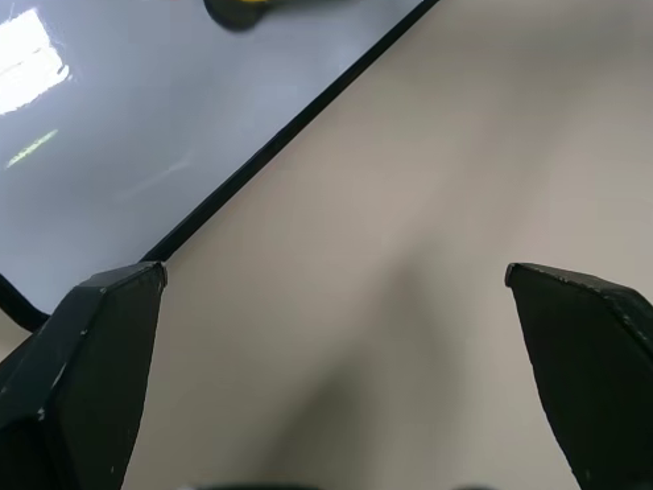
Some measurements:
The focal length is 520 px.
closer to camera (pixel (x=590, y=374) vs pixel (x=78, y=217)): pixel (x=590, y=374)
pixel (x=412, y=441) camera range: 124mm
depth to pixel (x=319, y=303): 142mm
